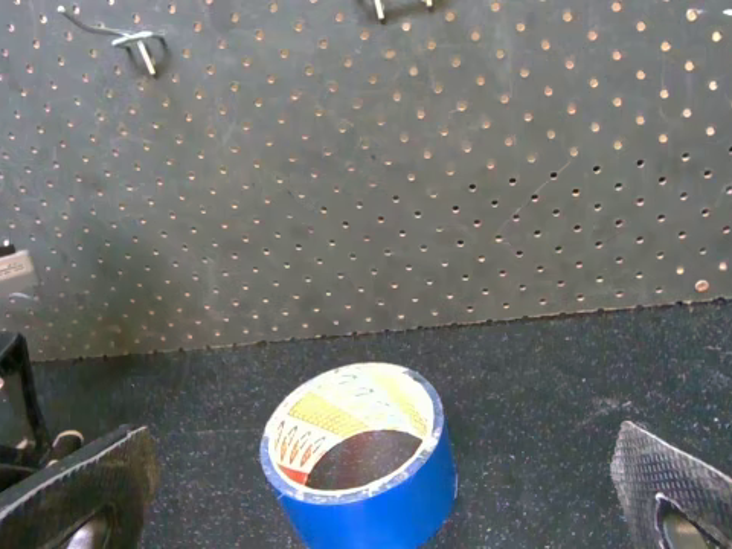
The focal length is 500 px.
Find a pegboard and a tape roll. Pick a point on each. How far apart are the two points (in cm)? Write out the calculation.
Pegboard: at (476, 160), depth ≈ 31.9 cm
Tape roll: at (354, 450), depth ≈ 28.8 cm
Difference in the image plane ≈ 19.0 cm
Depth difference = 31.9 - 28.8 = 3.1 cm
Straight-line distance = √(difference in the image plane² + depth difference²) = √(19.0² + 3.1²) = 19.3 cm
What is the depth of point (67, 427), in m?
0.372
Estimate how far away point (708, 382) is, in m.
0.283
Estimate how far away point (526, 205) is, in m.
0.327
